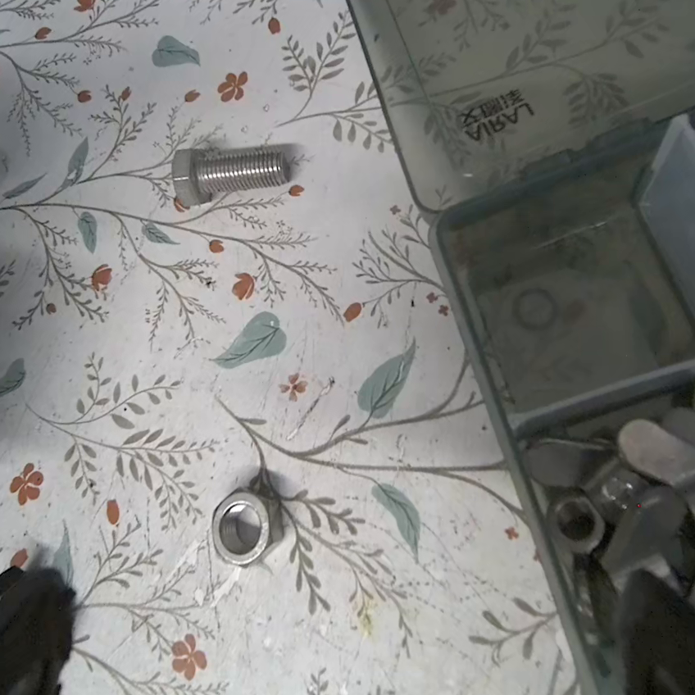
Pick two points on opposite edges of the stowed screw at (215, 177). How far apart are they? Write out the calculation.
Real span ≈ 5.1 cm
Opposite edges: (172, 178), (289, 176)
Apparent span = √((289 − 172)² + (178 − 176)²) = 117 px
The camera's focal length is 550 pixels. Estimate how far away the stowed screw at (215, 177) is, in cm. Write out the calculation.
Depth = focal length × real span ÷ apparent span = 550 × 5.1 ÷ 117 = 24.0 cm
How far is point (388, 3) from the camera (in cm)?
26.7
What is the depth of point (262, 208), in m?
0.255
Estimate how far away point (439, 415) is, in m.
0.208
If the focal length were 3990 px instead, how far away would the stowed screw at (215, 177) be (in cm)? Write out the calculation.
Depth = focal length × real span ÷ apparent span = 3990 × 5.1 ÷ 117 = 173.9 cm
